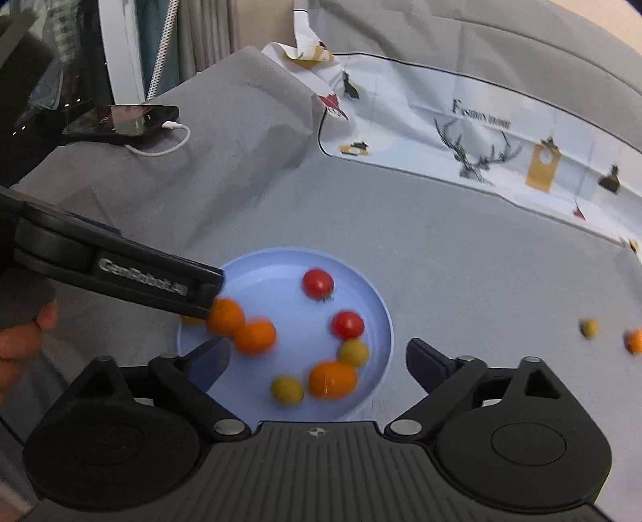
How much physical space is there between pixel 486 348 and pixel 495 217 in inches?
9.83

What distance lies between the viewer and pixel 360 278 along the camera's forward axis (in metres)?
0.311

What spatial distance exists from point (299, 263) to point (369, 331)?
4.28 inches

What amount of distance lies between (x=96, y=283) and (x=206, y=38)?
871 mm

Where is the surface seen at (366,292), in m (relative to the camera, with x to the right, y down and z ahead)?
(0.048, 0.023, 0.303)

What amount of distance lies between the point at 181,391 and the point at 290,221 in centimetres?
35.1

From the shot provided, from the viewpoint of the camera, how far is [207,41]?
627 mm

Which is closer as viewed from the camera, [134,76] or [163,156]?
[163,156]

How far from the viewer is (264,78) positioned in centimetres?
38.2

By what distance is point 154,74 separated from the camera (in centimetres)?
54.3

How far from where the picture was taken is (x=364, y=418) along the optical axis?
0.786 feet

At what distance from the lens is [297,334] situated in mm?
287

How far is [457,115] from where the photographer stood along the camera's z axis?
49.7 cm

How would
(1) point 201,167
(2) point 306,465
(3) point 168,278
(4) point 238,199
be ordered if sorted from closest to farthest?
1. (2) point 306,465
2. (3) point 168,278
3. (1) point 201,167
4. (4) point 238,199

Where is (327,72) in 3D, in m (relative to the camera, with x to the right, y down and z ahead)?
(0.016, -0.381, 0.493)

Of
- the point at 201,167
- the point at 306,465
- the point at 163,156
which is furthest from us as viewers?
the point at 201,167

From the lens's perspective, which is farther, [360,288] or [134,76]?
[134,76]

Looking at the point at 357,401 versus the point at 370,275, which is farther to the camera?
the point at 370,275

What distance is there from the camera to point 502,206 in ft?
1.461

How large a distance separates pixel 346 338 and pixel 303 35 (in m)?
0.486

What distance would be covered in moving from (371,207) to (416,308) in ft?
0.594

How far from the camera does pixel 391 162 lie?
53.4cm

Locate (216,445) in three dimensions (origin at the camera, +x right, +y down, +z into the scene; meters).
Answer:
(-0.020, 0.035, 0.050)
